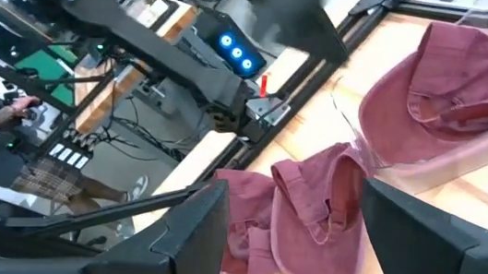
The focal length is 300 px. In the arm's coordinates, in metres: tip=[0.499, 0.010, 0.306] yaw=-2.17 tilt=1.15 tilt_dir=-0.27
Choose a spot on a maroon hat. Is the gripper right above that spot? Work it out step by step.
Maroon hat: at (465, 85)
Where the gripper would land: below the picture
Gap right in the picture ≈ 0.104 m
Gap up in the picture ≈ 0.265 m
Picture right, in the arm's axes = (cos(yaw), sin(yaw)) = (cos(-2.17), sin(-2.17)) = (-0.564, -0.826)
Picture up, in the arm's axes = (-sin(yaw), cos(yaw)) = (0.826, -0.564)
Move = gap right × picture right + gap up × picture up = 0.104 × (-0.564, -0.826) + 0.265 × (0.826, -0.564) = (0.160, -0.235) m
Goal = tip + move = (0.499, 0.010) + (0.160, -0.235) = (0.659, -0.225) m
Distance to move = √(0.160² + (-0.235)²) = 0.284 m
Lined up (within 0.02 m)? 0.284 ≥ 0.02, so no
